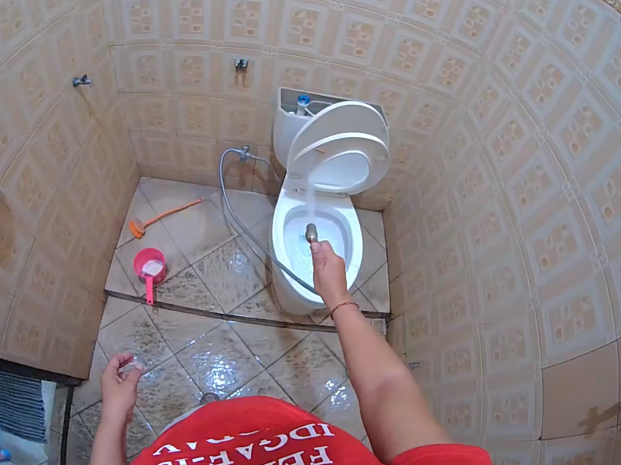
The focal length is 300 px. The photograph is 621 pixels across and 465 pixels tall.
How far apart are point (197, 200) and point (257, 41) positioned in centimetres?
94.3

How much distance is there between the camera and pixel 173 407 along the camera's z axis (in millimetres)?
1034

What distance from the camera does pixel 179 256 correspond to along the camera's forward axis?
1373mm

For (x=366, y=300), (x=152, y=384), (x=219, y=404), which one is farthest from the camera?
(x=366, y=300)

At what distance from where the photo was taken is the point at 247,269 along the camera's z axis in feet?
4.736

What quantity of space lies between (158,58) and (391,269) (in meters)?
1.517

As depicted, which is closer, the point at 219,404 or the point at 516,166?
the point at 219,404

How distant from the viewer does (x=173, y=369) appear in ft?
3.735

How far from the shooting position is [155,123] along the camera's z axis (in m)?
1.250

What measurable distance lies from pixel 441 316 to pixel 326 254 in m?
0.782

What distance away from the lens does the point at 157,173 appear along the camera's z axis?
1.536m

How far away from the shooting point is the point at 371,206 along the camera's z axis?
184.5cm

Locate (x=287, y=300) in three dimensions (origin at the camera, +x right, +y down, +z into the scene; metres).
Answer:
(-0.088, 0.270, 1.178)

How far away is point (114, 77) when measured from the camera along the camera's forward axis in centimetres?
95.8

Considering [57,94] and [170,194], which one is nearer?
[57,94]

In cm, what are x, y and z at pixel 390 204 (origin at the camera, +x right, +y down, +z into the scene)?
(47.0, -15.8, 171.2)

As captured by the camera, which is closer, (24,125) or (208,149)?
(24,125)

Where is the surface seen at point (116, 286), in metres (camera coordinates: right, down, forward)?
(-0.907, 0.265, 1.194)

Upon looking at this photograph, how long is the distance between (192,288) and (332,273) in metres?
0.965

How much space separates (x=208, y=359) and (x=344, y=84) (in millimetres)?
1317

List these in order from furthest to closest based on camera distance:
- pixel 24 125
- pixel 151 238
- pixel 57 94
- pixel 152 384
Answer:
1. pixel 151 238
2. pixel 152 384
3. pixel 57 94
4. pixel 24 125

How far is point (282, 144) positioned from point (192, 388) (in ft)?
3.582

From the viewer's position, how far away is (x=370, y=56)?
97.5 centimetres
